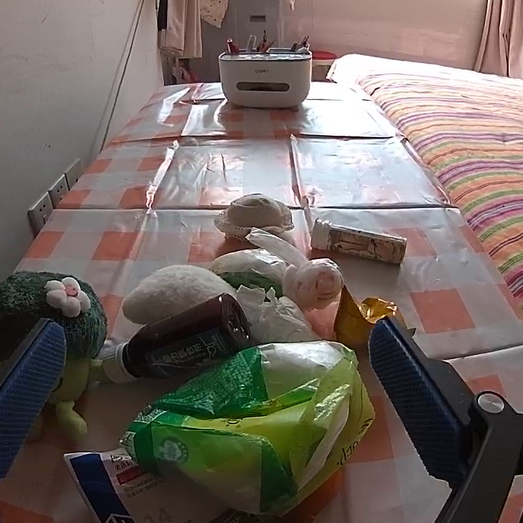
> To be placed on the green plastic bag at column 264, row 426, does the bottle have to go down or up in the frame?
down
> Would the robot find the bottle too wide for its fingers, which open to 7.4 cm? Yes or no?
no
